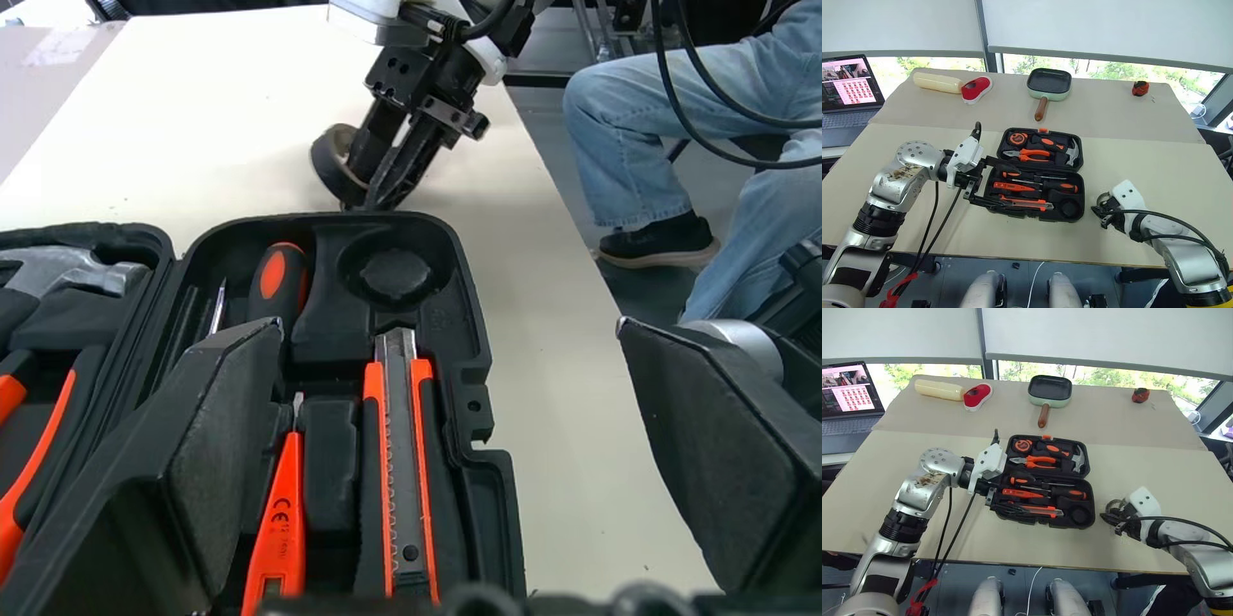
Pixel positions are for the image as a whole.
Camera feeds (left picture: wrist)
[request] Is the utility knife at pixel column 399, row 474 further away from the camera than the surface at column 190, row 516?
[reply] yes
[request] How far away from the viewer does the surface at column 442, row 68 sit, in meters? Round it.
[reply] 0.26 m
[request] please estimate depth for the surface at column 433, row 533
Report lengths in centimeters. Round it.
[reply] 17 cm
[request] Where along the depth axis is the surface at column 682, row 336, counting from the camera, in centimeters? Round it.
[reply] 8 cm
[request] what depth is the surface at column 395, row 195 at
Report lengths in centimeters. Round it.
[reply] 30 cm
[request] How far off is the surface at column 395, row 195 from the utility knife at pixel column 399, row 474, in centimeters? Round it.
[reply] 17 cm
